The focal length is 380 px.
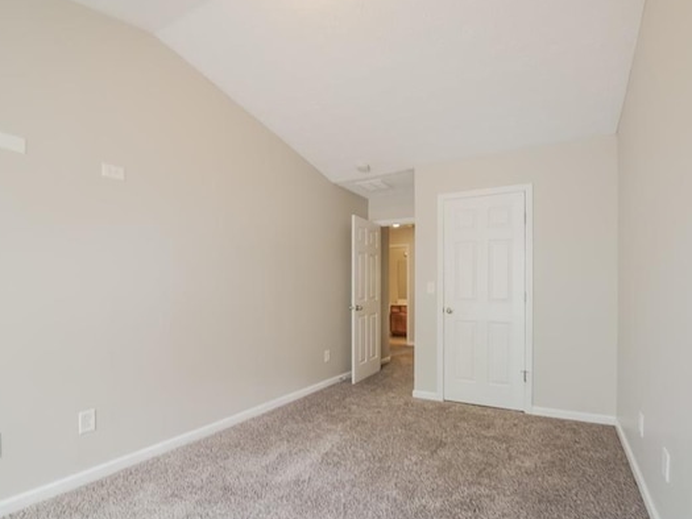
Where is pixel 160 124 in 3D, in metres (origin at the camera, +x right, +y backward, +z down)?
(-1.31, -2.81, -0.96)

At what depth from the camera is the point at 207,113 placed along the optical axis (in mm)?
3128

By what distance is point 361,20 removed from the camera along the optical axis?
2381 millimetres

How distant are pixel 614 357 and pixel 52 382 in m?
3.88

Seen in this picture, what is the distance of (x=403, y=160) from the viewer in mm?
3865

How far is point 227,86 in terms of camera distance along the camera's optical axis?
126 inches

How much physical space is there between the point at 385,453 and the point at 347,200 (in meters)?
3.01

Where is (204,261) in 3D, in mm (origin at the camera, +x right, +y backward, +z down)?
(-1094, -3097, 14)

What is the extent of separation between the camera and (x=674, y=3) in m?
1.45

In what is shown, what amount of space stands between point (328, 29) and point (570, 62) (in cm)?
158

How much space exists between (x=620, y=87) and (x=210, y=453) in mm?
3781

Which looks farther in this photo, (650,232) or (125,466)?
(125,466)

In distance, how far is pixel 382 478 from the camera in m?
2.28

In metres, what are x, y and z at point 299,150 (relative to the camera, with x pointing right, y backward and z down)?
(-0.46, -3.98, -1.12)

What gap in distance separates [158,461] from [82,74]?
2.48 m

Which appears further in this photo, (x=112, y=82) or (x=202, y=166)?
(x=202, y=166)

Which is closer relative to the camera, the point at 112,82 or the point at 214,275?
the point at 112,82

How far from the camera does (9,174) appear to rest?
2130 millimetres

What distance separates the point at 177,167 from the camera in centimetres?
292

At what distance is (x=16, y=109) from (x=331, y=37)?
71.9 inches

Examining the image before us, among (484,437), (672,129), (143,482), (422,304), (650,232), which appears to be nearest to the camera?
(672,129)

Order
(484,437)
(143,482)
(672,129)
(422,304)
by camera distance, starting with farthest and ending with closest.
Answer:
1. (422,304)
2. (484,437)
3. (143,482)
4. (672,129)

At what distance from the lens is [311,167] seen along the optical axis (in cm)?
421
